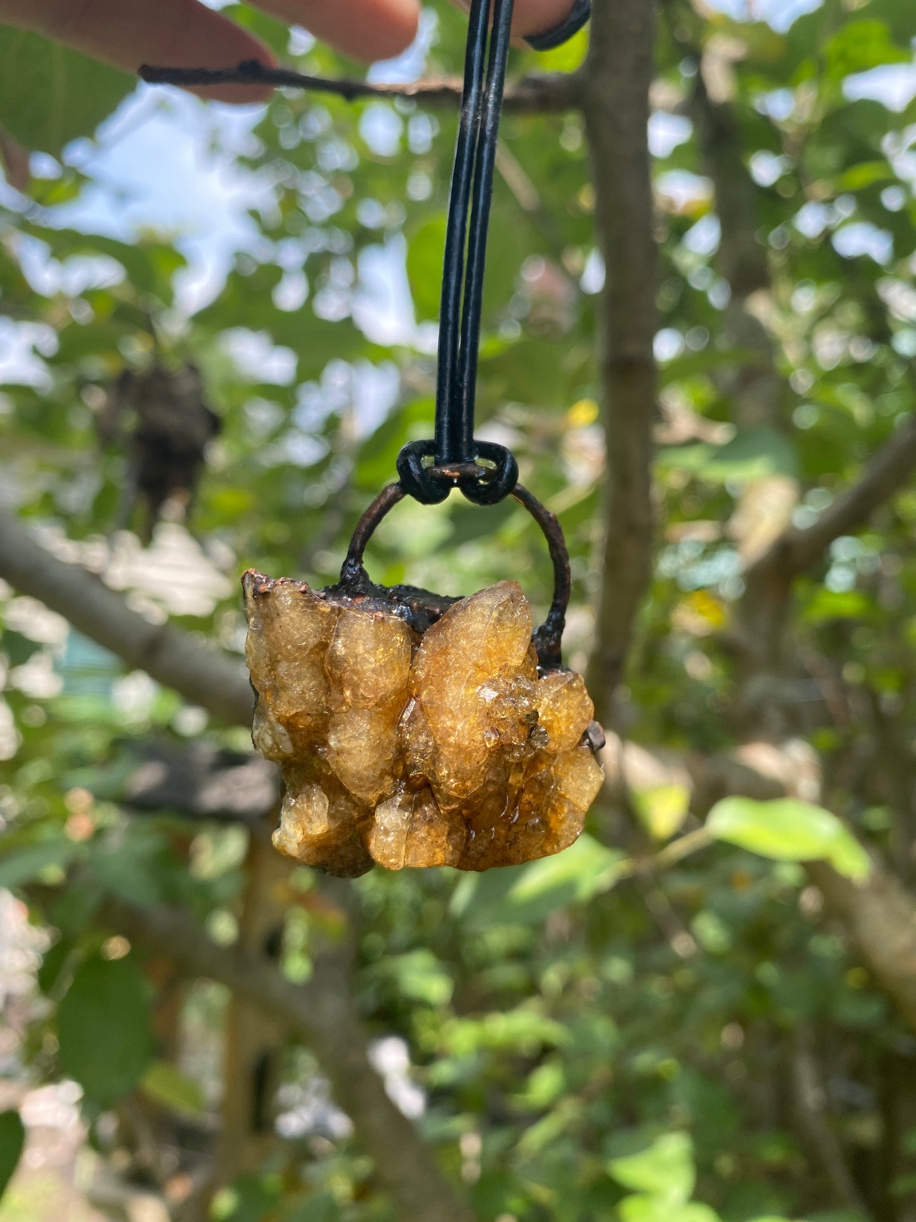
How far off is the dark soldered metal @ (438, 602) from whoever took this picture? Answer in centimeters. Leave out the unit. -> 18.1
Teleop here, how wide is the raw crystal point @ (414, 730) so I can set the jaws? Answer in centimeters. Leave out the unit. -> 4.4
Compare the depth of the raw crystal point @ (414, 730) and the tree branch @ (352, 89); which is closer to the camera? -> raw crystal point
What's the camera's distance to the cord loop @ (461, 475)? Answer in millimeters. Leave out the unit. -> 166
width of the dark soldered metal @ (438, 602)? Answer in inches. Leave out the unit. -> 1.1
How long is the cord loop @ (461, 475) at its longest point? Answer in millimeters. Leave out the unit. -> 14
